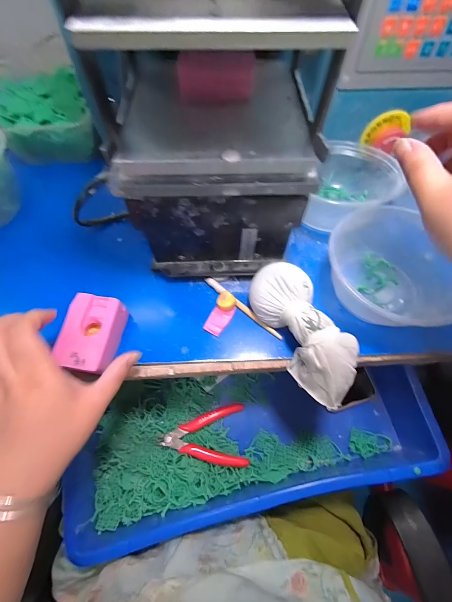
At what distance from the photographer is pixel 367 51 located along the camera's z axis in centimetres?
26.7

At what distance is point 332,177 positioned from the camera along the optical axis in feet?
1.164

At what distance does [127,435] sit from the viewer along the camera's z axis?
0.350 m

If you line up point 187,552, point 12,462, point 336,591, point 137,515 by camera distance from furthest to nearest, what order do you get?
point 137,515
point 187,552
point 336,591
point 12,462

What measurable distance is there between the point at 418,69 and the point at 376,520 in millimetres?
621

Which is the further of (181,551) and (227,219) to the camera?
(181,551)

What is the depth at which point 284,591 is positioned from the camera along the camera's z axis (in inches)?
9.01

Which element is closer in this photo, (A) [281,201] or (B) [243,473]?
(A) [281,201]

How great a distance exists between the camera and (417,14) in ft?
0.809

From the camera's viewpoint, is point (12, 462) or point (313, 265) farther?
point (313, 265)

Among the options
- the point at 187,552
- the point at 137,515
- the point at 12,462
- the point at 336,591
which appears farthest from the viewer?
the point at 137,515

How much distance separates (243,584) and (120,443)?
0.686 ft

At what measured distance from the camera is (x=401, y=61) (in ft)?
0.898

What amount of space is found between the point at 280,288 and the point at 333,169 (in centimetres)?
21.5

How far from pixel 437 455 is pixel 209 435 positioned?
269 mm

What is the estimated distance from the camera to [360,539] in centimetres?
36.0

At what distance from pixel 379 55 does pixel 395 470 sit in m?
0.439

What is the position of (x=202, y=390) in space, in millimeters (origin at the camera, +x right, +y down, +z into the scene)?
(-35, 132, 379)

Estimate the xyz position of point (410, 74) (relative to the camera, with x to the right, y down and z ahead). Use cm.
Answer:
(20.2, -24.8, 28.4)

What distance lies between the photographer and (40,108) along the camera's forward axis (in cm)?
37.5

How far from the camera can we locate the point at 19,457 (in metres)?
0.182

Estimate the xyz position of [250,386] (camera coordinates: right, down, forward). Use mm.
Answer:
(36, 128, 387)

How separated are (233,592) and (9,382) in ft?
0.790
